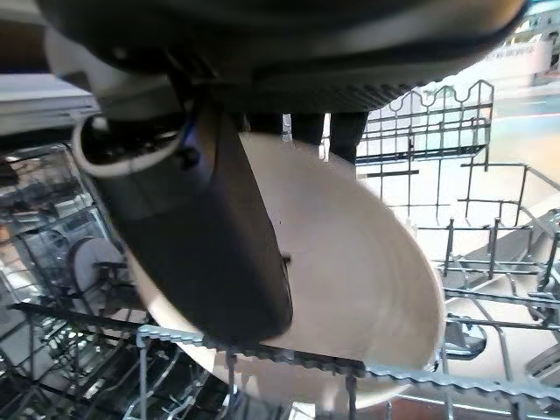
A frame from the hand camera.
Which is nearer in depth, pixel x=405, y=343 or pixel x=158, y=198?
pixel x=158, y=198

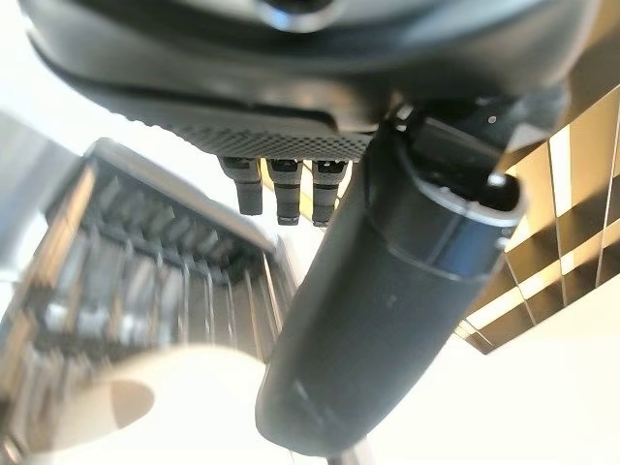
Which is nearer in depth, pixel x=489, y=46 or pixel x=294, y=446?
pixel x=489, y=46

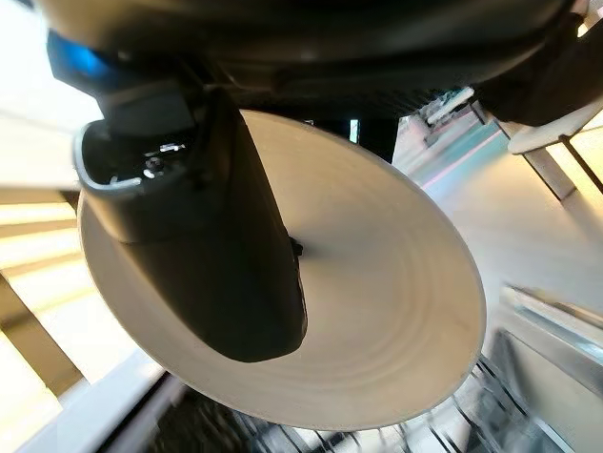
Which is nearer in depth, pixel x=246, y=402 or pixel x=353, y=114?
pixel x=353, y=114

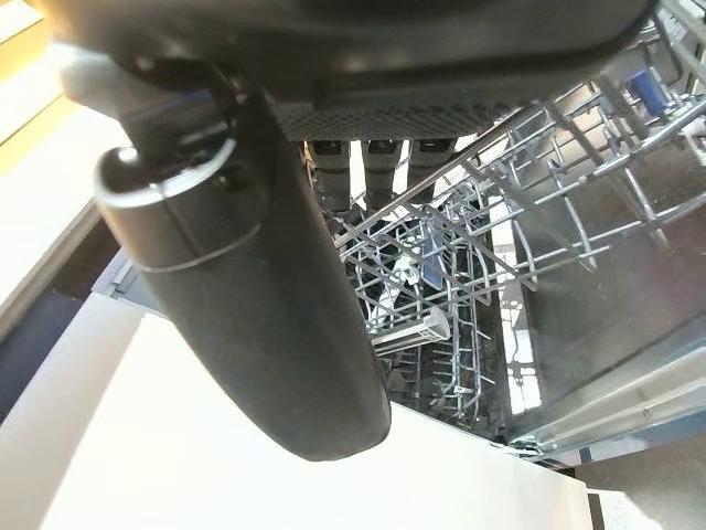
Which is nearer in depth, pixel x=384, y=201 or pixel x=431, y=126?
pixel x=431, y=126

